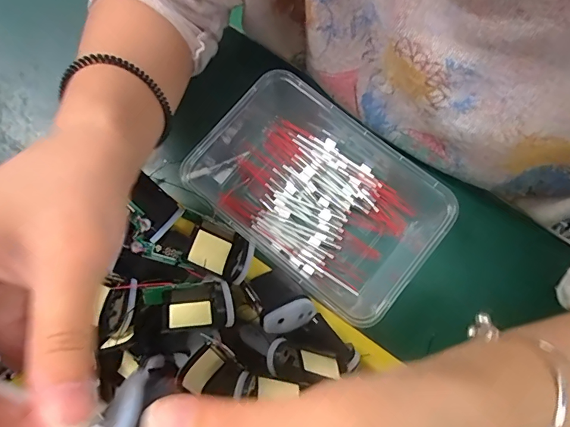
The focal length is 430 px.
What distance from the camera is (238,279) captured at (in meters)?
0.278

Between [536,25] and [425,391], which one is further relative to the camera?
[536,25]

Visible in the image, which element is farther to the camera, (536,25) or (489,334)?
(489,334)

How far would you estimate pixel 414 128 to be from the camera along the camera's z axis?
0.301 m

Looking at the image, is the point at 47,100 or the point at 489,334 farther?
the point at 47,100

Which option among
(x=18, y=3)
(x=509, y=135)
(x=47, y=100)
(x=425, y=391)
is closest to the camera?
(x=425, y=391)

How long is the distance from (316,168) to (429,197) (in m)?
0.088

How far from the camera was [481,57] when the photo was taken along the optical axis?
22.5 centimetres

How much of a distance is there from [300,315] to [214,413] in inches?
5.82

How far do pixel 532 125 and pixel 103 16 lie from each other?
253 millimetres

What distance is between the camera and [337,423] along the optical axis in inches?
5.15

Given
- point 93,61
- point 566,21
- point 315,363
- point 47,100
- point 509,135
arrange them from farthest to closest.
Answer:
1. point 47,100
2. point 315,363
3. point 509,135
4. point 93,61
5. point 566,21

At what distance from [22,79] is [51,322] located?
330mm

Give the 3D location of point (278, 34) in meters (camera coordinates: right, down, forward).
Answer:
(-0.005, -0.139, 0.334)

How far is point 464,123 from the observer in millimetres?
256

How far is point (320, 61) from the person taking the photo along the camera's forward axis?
29.6 cm

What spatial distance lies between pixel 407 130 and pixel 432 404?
0.686 feet

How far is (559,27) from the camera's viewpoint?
18.5cm

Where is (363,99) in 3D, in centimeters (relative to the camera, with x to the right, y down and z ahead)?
(5.6, -8.1, 30.7)

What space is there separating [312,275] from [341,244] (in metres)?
0.035

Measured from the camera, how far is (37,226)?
130 mm

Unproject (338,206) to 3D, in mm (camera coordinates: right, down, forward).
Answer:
(42, -6, 335)

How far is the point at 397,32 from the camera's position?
0.229 metres
